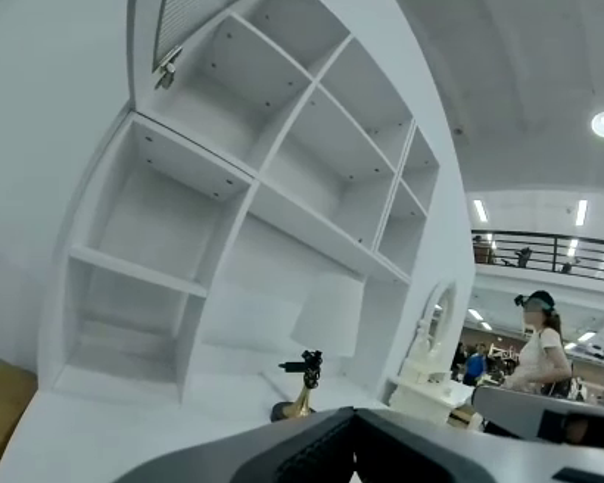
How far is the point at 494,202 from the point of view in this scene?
4068 mm

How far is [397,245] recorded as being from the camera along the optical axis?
0.959 metres

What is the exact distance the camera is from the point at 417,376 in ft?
3.709

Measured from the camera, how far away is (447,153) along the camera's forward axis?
1.564 metres

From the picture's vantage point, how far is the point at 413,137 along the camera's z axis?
91.2 cm

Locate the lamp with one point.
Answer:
(302, 388)

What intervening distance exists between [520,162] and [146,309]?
598.6 centimetres

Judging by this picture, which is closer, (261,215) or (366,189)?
(261,215)

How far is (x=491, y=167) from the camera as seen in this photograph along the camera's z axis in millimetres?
3822

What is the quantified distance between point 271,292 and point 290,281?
8.4 cm

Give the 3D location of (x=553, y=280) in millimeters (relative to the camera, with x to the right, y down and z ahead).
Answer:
(4141, 386, 2251)

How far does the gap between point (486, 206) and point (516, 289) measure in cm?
230.2

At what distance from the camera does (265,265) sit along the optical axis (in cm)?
77.6

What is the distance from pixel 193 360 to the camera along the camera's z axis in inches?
15.65

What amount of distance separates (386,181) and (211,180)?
56.6 cm

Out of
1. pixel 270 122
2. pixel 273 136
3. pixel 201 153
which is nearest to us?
pixel 201 153

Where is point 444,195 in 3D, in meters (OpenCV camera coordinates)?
(1.069, -0.410, 1.527)
